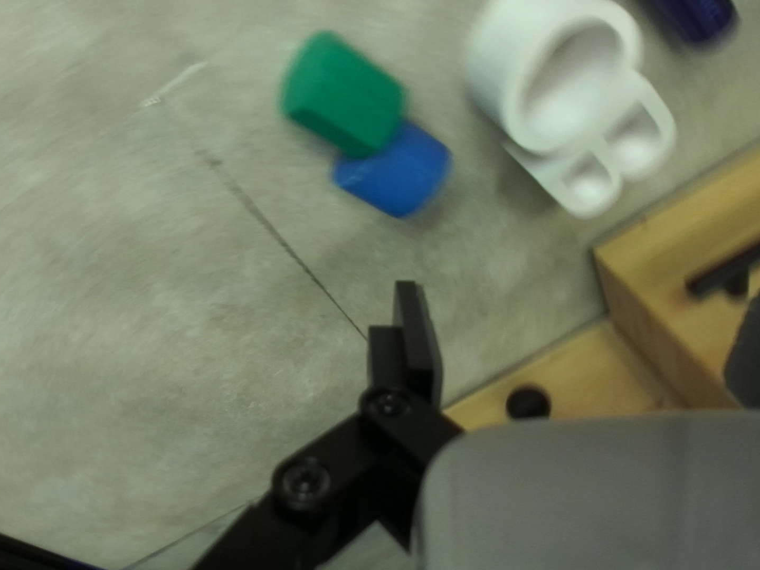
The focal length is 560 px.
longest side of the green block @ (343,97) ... 5.2 centimetres
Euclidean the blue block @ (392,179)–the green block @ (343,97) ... 5.0 centimetres
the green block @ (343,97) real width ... 3.6 centimetres
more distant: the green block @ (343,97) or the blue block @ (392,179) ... the blue block
